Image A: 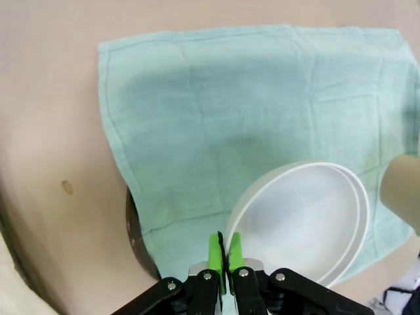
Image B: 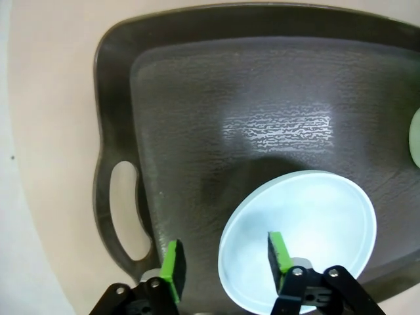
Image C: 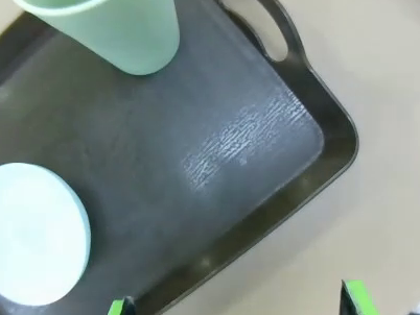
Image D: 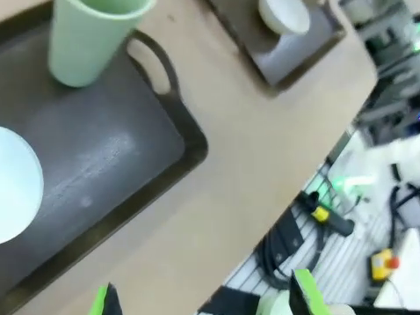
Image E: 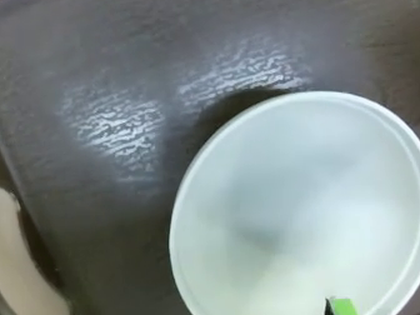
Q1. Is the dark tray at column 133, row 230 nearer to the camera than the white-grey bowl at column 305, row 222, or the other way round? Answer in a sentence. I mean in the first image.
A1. The white-grey bowl is closest.

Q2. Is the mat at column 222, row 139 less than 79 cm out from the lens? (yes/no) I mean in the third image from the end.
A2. yes

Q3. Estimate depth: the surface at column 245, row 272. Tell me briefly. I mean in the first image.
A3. Looks like 10.0 cm.

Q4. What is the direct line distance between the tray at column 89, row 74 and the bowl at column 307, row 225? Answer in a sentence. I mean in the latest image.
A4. The distance is about 12.5 cm.

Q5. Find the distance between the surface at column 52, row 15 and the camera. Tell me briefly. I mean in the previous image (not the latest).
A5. 36.3 cm.

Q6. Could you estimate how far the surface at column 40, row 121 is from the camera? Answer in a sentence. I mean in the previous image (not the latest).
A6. The depth is 33.5 cm.

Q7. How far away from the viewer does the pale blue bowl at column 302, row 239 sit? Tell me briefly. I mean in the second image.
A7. Estimated at 16.6 cm.

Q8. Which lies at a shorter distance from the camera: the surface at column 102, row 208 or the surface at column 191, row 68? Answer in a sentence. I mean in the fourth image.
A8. The surface at column 102, row 208 is closer.

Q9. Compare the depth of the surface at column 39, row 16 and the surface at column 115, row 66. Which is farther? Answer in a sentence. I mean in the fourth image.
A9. My answer is the surface at column 115, row 66.

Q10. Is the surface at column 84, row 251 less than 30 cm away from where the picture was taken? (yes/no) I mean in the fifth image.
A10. yes

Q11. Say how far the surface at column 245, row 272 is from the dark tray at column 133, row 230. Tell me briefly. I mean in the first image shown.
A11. ~15.8 cm

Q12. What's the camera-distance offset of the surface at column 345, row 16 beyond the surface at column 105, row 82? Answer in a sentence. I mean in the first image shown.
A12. The surface at column 345, row 16 is farther by 5.8 cm.

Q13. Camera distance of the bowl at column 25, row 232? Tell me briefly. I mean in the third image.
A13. Maybe 25.4 cm.

